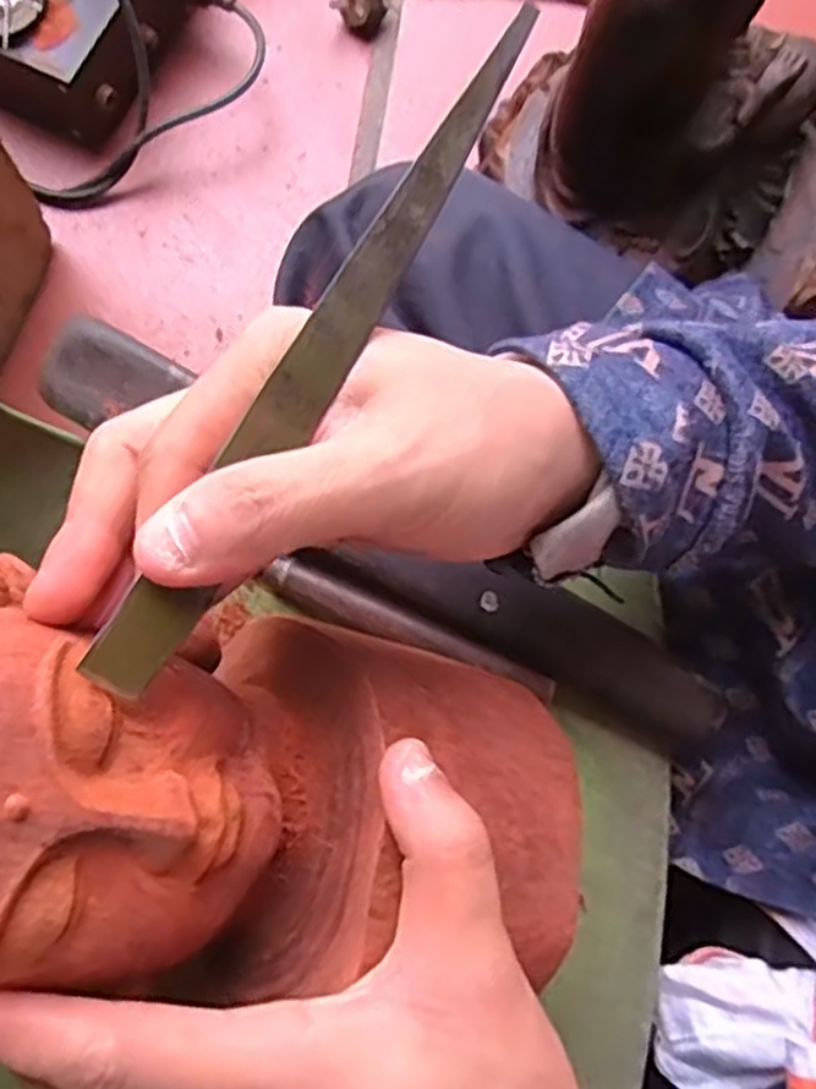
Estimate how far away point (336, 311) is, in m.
0.20
